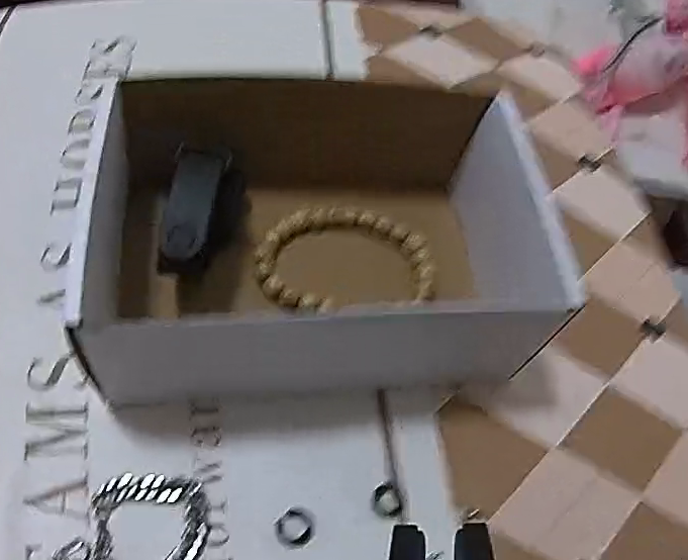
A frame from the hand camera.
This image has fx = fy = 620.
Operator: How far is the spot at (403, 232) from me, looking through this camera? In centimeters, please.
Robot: Around 30.2 centimeters
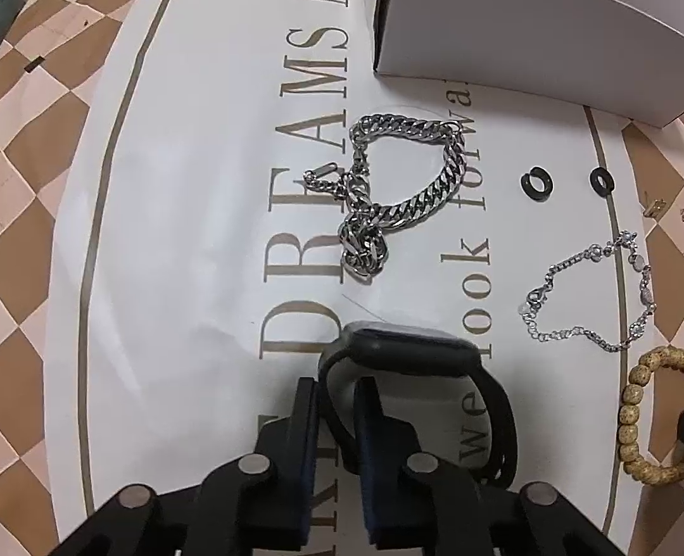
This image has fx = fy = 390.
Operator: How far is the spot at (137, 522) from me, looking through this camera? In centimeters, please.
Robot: Around 5.8 centimeters
